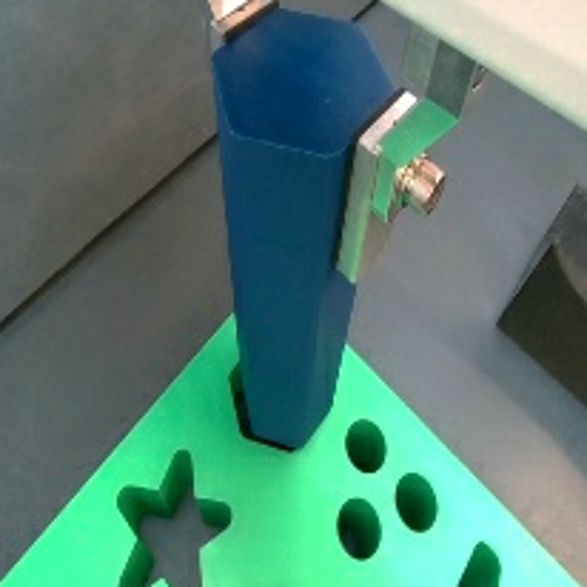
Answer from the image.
Q: For the spot at (126, 160) and the spot at (132, 585), whose distance to the camera is larger?
A: The spot at (126, 160), it's more distant.
Q: If you measured from the camera, would the spot at (172, 406) or the spot at (240, 101) be closer?
A: I'd say the spot at (240, 101).
Q: Give me the depth of the spot at (203, 192).
A: Around 36.4 cm.
